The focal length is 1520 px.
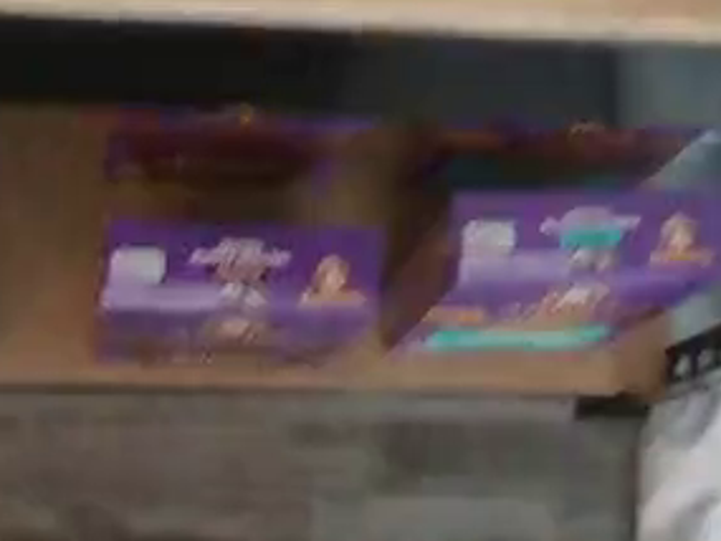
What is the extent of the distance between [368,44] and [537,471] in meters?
0.744

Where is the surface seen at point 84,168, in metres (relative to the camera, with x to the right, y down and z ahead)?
(-0.174, -0.065, 0.952)

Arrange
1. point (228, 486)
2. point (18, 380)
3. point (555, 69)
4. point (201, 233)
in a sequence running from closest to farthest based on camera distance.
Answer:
1. point (555, 69)
2. point (201, 233)
3. point (18, 380)
4. point (228, 486)

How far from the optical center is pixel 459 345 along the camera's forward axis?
0.941m

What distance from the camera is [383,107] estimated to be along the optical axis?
0.365m

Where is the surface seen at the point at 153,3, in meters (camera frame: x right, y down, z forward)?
(-0.041, -0.053, 0.302)

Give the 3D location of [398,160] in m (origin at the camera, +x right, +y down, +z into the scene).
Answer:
(0.024, -0.070, 0.982)

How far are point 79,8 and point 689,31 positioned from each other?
0.124m

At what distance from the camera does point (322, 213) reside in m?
0.967

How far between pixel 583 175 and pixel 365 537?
277mm

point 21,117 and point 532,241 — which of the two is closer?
point 532,241

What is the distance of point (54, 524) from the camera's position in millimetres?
980

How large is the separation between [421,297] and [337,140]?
10.1 cm

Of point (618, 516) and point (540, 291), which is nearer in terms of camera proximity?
point (540, 291)

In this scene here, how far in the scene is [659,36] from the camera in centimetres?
32.7

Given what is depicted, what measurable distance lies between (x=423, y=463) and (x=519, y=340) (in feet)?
0.437

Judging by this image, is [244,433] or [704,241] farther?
[244,433]

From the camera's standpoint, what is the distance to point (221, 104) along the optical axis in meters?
0.365

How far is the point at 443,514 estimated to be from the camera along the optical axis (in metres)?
1.024

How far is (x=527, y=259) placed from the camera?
77.9 centimetres

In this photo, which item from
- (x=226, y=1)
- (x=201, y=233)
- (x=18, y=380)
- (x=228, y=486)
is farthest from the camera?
(x=228, y=486)

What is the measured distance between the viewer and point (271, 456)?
1012 millimetres

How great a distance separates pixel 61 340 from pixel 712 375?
0.391 meters
